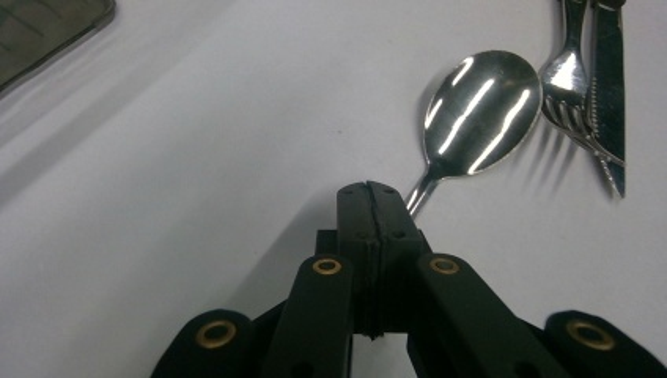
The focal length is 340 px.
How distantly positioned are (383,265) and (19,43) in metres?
0.133

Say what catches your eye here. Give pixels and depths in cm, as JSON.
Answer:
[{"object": "shiny steel spoon", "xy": [479, 114], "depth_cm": 12.5}, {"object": "wooden-handled steel fork", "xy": [568, 77], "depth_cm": 14.7}]

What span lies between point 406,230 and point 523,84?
0.082m

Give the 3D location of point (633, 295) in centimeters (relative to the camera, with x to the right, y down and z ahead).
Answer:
(10.6, 3.8, 12.0)

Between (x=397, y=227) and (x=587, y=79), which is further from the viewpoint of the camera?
(x=587, y=79)

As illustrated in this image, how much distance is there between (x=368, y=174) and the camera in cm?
12.3

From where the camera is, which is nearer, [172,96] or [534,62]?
[172,96]

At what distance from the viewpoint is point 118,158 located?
0.113 meters

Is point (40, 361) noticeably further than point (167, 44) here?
No

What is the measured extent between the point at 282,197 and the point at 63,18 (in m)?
0.098

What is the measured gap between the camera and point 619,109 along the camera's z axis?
5.61 inches

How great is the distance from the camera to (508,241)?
12.1 cm

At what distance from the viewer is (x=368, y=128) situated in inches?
5.11

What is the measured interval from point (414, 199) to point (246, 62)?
8.3 cm

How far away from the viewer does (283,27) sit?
5.58 inches

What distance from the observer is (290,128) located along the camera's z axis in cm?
12.5

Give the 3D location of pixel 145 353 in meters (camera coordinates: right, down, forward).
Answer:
(-0.052, 0.046, 0.094)

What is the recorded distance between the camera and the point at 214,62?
0.131 meters
